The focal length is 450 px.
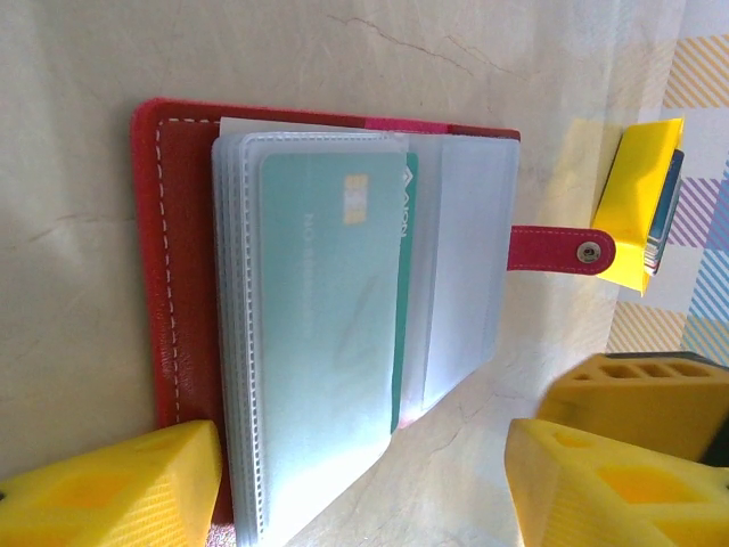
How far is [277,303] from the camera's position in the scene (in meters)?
0.09

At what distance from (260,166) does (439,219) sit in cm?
7.1

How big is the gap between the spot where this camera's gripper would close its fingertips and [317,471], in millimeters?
22

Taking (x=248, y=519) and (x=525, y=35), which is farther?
(x=525, y=35)

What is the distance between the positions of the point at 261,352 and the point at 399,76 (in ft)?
0.28

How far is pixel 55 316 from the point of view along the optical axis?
0.07 meters

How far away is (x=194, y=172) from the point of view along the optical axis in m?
0.08

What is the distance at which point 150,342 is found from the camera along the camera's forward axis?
0.268 ft

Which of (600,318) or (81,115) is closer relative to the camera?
(81,115)

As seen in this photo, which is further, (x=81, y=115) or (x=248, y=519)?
(x=248, y=519)

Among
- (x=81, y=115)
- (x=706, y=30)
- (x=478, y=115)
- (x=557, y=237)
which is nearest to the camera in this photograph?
(x=81, y=115)

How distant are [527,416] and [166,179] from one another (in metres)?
0.31

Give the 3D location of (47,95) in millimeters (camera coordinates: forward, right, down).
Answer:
(62, -44, -25)

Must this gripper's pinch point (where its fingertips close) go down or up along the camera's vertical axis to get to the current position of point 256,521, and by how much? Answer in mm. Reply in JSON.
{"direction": "down", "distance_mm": 18}

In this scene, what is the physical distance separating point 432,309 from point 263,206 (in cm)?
8.0

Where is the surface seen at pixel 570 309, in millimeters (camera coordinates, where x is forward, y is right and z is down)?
(357, 170, 27)

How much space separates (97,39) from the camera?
6.6cm

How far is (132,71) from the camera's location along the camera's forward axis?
2.76 inches

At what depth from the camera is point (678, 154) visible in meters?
0.37

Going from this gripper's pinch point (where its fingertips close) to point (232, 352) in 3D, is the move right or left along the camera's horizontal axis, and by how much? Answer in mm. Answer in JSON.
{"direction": "left", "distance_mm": 25}

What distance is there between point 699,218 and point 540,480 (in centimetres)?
65.5

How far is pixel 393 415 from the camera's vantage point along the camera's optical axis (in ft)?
0.45

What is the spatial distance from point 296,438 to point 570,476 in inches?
2.22

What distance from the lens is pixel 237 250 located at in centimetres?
7.9

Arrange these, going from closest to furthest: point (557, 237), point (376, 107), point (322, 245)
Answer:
point (322, 245) → point (376, 107) → point (557, 237)

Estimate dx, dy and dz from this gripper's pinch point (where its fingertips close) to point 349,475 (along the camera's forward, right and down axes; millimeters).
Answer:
(28, -3, 19)

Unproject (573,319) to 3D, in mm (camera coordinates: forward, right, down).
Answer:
(373, 181, 37)
